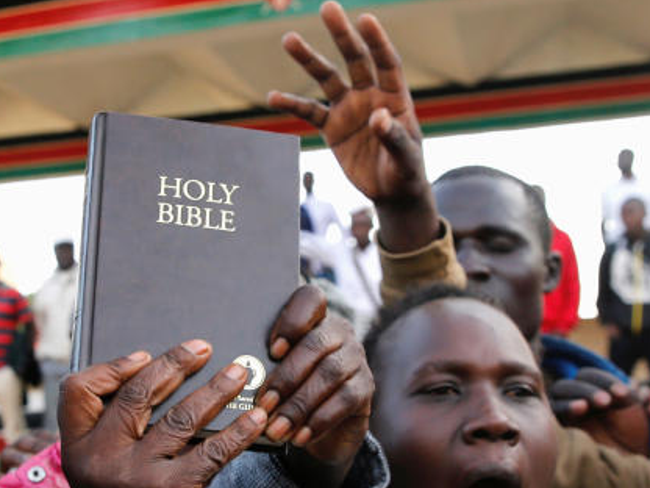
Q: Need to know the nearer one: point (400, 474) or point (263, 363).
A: Point (263, 363).
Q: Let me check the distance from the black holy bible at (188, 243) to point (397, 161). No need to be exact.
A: Approximately 46 cm.
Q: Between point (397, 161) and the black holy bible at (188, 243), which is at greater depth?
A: Point (397, 161).
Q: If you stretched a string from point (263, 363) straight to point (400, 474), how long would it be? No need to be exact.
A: Approximately 25 cm.
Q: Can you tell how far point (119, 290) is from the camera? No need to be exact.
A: Approximately 96 cm.
